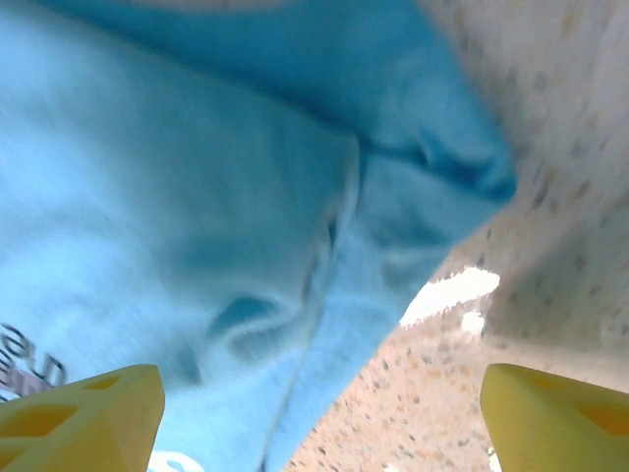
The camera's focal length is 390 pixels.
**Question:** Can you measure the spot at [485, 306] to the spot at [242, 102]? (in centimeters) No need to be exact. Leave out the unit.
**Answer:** 8

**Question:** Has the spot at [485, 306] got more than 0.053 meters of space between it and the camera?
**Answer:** Yes.

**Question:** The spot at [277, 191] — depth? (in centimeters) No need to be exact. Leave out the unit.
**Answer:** 9

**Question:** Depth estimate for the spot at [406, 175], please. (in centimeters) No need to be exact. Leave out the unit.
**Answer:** 9

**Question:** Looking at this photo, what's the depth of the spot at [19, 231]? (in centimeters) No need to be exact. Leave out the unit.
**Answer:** 12

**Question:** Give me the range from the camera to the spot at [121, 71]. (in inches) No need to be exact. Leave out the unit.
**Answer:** 3

